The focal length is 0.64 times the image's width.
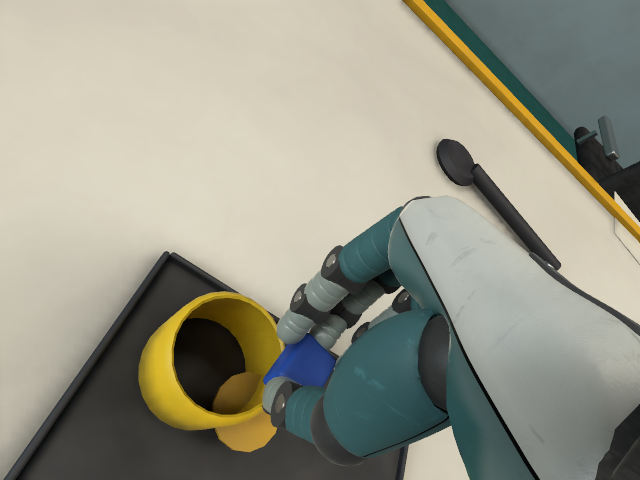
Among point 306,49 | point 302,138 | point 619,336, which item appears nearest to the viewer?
point 619,336

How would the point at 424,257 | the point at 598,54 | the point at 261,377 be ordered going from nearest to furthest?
the point at 424,257 < the point at 261,377 < the point at 598,54

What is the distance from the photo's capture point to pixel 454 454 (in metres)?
0.350

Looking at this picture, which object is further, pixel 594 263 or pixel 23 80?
pixel 594 263

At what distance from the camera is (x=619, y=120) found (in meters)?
3.313

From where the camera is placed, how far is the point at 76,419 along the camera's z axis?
207mm

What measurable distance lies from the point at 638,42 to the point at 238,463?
12.454 feet

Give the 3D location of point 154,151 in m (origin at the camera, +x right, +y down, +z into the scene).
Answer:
(-0.120, -0.064, 0.301)

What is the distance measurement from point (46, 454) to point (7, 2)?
0.945ft

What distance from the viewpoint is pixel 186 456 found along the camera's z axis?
228 millimetres

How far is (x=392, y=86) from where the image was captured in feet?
1.756

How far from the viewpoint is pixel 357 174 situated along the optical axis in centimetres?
42.4

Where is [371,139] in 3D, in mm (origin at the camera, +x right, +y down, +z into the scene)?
(57, -112, 462)

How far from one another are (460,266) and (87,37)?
12.99 inches

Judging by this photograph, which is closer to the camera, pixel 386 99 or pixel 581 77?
pixel 386 99

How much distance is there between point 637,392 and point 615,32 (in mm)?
3761

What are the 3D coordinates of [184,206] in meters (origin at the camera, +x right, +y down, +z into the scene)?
(-0.097, -0.024, 0.297)

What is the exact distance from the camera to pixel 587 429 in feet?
0.206

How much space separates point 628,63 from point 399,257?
12.617ft

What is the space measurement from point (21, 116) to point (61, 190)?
54 millimetres

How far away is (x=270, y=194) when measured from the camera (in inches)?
13.68

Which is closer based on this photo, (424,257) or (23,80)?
(424,257)

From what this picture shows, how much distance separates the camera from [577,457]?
0.203ft
